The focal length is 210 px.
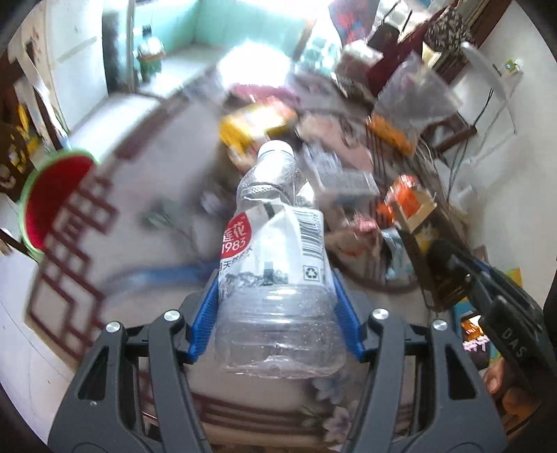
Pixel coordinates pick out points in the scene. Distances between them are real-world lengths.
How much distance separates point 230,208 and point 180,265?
96 mm

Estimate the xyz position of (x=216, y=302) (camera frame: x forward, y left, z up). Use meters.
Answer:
(0.096, 0.030, -0.041)

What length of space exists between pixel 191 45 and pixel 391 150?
2892 mm

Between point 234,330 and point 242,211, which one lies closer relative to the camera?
point 234,330

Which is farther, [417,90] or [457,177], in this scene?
[457,177]

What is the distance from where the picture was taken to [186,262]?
0.732ft

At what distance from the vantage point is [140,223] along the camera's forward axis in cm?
22.3

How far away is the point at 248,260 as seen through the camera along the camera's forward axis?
0.09 metres

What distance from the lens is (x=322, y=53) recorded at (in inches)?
35.61

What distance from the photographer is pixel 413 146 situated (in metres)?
0.48

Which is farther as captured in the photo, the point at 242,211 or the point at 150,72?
the point at 150,72

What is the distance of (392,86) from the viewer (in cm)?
42.9

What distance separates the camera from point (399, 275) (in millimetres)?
299

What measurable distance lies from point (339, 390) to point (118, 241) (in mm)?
333

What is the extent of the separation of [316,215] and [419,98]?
56.5 centimetres

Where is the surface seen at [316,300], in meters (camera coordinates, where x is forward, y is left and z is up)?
(0.082, -0.016, -0.034)

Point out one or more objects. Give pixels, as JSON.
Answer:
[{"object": "clear plastic water bottle", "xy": [274, 240]}]

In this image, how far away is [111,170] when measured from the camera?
0.771 ft
